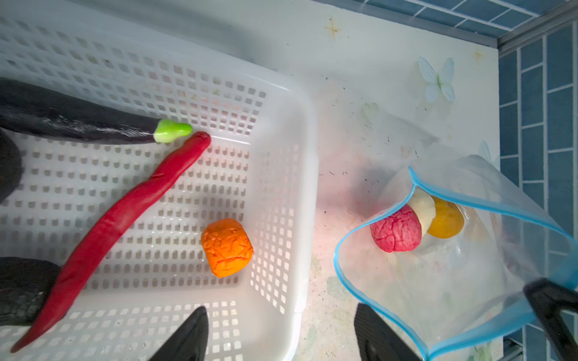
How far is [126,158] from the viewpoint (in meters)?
0.23

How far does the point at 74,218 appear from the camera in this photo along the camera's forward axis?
21.9 centimetres

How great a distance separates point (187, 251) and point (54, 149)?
170mm

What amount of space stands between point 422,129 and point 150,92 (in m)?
0.45

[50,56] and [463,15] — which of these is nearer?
[50,56]

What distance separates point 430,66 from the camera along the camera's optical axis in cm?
39.8

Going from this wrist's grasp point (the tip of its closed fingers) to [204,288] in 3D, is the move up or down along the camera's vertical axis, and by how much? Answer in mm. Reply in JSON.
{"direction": "down", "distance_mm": 61}

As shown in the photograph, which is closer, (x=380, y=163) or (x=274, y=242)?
(x=274, y=242)

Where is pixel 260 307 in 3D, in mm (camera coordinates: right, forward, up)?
(-24, 235, -120)

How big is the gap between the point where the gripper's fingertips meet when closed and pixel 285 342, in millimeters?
125

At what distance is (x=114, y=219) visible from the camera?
0.701ft

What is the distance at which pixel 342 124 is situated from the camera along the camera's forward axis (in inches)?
13.11

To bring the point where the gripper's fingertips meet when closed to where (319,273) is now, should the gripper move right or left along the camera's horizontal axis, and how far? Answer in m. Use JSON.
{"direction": "right", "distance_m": 0.062}

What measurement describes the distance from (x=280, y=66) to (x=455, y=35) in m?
0.42

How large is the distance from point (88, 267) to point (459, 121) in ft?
2.14

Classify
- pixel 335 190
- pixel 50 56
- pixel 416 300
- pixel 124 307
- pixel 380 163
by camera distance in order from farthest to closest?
pixel 416 300, pixel 380 163, pixel 335 190, pixel 124 307, pixel 50 56

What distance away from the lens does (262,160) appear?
0.843 ft

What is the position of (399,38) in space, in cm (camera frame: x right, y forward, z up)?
(21.7, 37.0, 27.1)

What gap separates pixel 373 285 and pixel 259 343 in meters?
0.24

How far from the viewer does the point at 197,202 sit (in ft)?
0.86

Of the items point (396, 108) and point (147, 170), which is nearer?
point (147, 170)

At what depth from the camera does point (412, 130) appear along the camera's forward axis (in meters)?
0.39

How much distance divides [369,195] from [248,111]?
0.813ft

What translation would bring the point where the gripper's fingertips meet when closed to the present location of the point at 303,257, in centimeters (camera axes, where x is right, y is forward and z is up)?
(2.2, 10.0, -0.3)

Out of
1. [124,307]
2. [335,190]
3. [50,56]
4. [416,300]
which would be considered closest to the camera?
[50,56]

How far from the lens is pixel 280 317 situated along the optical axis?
20.1 cm

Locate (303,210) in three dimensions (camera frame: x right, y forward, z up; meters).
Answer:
(0.021, 0.195, -0.013)
